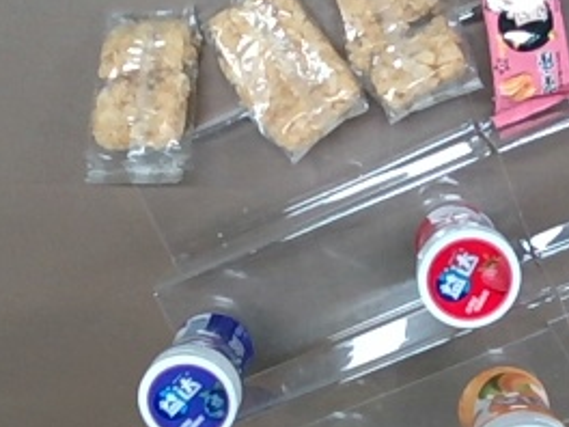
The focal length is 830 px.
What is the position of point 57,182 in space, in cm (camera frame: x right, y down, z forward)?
(-16.2, -2.2, 62.4)

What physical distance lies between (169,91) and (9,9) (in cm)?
13.5

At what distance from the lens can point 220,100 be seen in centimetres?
59.5

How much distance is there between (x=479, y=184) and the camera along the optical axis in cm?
58.1

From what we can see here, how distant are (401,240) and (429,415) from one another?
137 mm

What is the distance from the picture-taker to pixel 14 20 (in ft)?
1.993

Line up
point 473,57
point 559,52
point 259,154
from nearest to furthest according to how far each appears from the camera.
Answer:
1. point 559,52
2. point 473,57
3. point 259,154

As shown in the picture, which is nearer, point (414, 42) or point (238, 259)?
point (414, 42)

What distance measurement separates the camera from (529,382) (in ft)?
1.445

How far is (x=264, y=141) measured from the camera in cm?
59.8

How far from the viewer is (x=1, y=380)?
2.155ft

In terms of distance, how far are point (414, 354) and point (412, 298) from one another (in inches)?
1.76

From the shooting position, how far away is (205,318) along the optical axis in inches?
20.56

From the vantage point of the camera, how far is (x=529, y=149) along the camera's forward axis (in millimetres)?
577

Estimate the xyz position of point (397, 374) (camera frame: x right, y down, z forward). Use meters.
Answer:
(0.086, 0.121, 0.617)

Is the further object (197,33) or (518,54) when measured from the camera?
(197,33)

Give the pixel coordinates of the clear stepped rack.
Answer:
(544, 290)

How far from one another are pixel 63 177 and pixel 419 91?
0.874ft
